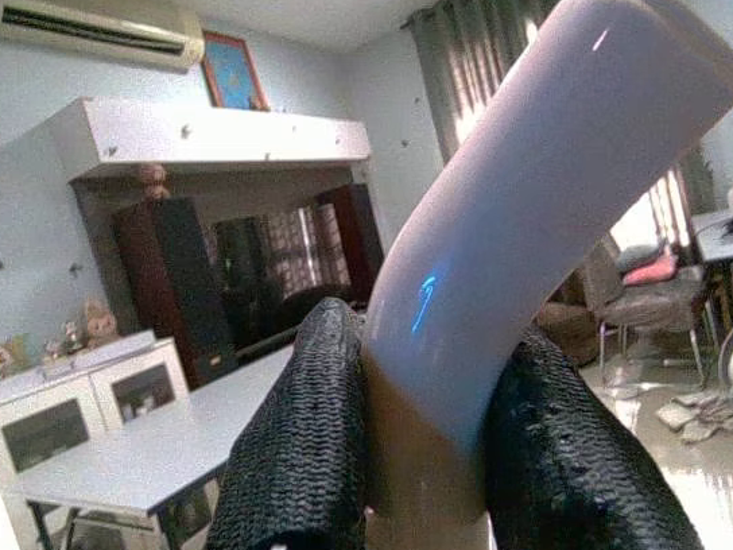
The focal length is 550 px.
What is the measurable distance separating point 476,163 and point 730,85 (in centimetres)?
3.5

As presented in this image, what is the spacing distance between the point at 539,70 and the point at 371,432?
2.13 inches

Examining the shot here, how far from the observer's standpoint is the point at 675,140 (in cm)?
7.0

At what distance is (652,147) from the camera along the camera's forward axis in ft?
0.225

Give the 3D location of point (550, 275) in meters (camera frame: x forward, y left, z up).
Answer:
(0.072, -0.024, 0.000)

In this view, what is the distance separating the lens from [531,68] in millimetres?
70

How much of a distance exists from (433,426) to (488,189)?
0.107ft

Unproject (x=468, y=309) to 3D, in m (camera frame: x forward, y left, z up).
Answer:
(0.071, -0.013, -0.005)

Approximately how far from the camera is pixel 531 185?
0.224 ft

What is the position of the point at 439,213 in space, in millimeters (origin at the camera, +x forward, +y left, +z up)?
(75, -10, 8)

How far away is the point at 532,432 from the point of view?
6.4cm

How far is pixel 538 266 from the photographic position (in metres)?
0.070

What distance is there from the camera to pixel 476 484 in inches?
3.03

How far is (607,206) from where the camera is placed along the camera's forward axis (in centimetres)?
7.1

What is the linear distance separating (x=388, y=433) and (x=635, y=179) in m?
0.047

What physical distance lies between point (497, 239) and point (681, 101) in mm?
27

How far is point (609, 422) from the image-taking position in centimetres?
6.7
